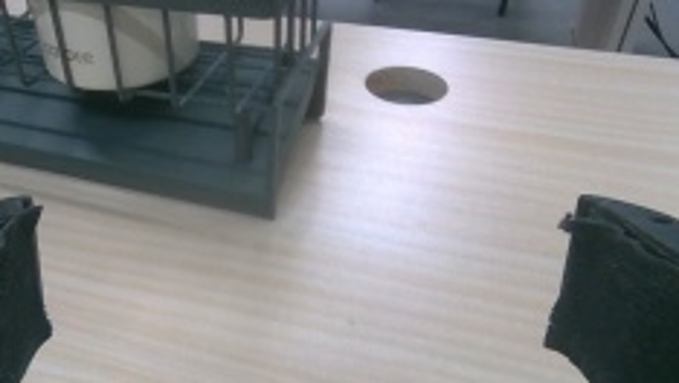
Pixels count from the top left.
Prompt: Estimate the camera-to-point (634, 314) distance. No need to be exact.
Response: ~9 cm.

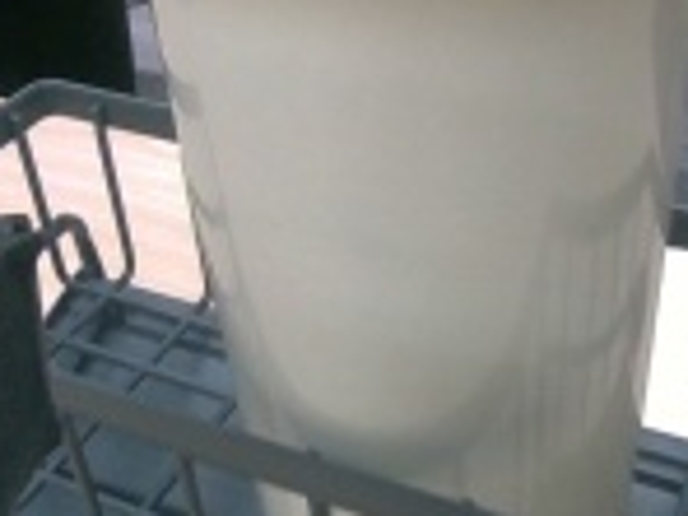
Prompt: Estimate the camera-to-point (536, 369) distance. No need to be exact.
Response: ~15 cm.

